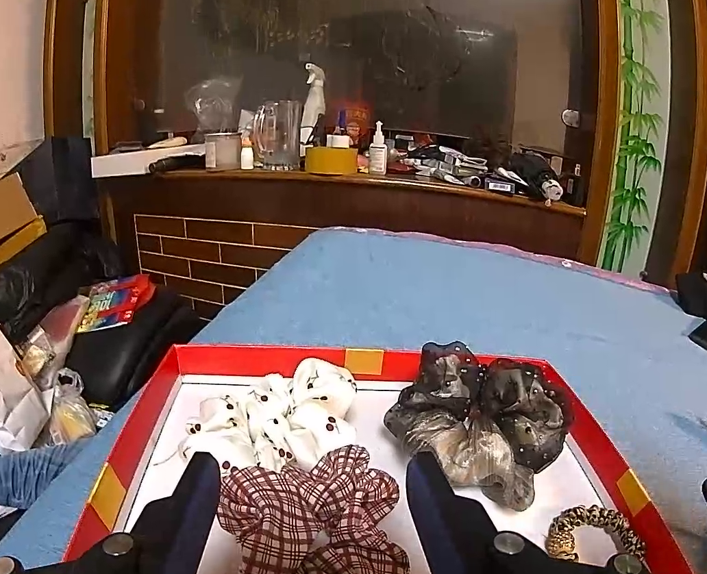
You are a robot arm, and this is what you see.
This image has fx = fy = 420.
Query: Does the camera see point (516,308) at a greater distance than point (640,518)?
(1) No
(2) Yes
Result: 2
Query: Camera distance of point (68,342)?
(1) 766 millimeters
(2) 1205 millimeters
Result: 1
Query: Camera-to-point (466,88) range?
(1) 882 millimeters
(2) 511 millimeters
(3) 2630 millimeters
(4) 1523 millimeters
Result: 1
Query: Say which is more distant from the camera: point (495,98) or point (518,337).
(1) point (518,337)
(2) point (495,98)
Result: 2
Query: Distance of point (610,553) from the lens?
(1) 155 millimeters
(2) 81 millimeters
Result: 1
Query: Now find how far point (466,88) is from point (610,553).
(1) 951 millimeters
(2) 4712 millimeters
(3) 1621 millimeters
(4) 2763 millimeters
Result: 1
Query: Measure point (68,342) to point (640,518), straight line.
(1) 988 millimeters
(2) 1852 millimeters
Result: 1
